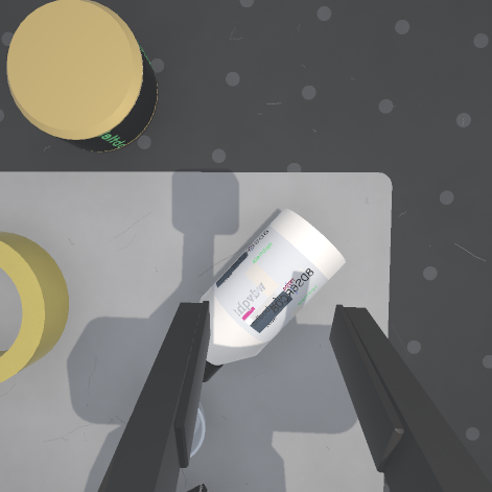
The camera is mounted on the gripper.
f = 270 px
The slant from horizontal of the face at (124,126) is 90°.
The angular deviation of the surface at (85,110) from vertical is 90°.
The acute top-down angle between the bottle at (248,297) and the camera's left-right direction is 47°.
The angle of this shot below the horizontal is 86°.
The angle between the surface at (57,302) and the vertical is 0°.
